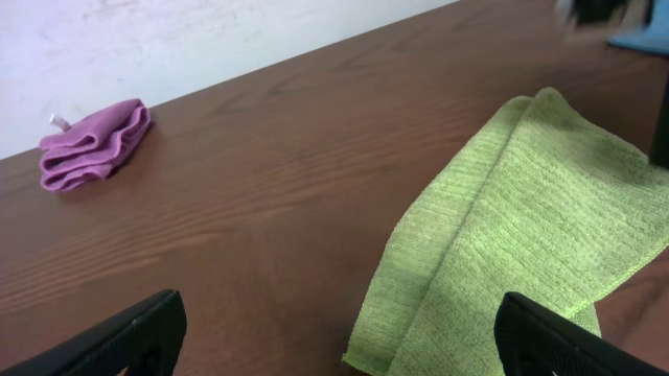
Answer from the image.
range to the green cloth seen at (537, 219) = 10 inches
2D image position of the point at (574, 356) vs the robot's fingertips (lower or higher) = lower
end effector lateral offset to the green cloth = 6 inches right
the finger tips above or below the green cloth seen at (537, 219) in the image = below
